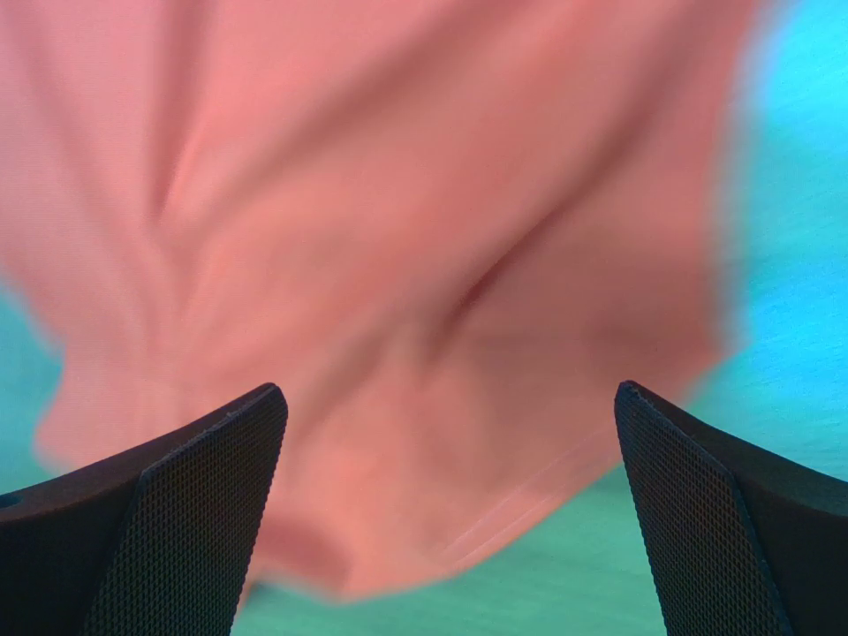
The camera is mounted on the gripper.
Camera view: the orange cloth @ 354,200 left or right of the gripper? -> left
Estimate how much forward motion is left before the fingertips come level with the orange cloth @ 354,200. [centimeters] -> 8.1 cm
